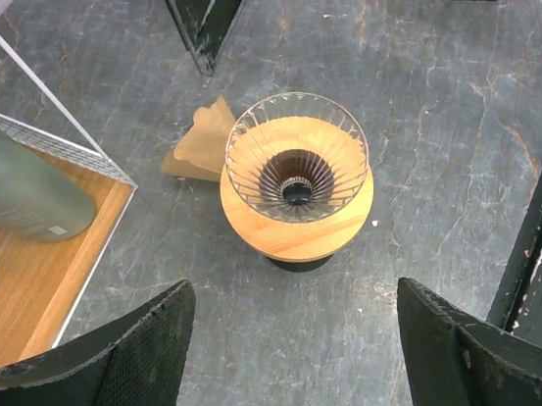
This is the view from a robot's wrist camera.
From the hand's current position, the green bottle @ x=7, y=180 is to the left.
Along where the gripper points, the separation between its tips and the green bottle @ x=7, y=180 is 6.7 in.
